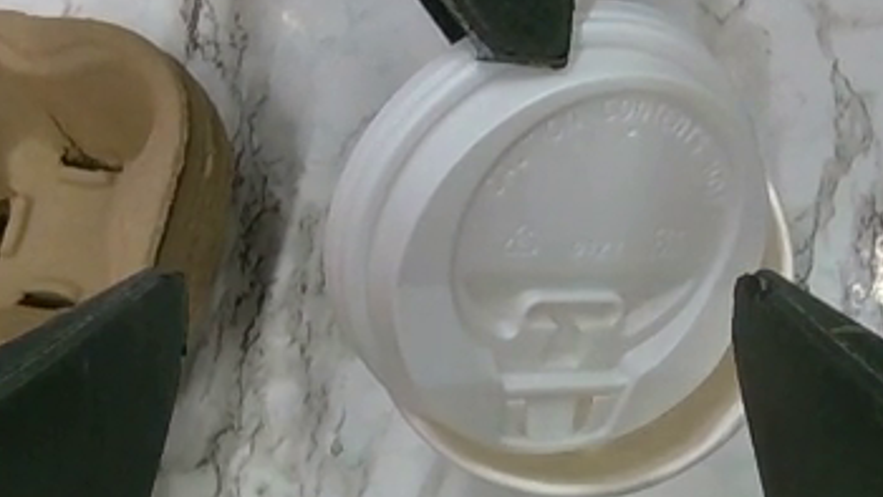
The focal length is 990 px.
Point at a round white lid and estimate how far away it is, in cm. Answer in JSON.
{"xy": [538, 243], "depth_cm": 17.6}
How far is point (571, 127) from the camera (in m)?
0.169
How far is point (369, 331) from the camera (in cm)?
17.7
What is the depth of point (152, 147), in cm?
26.1
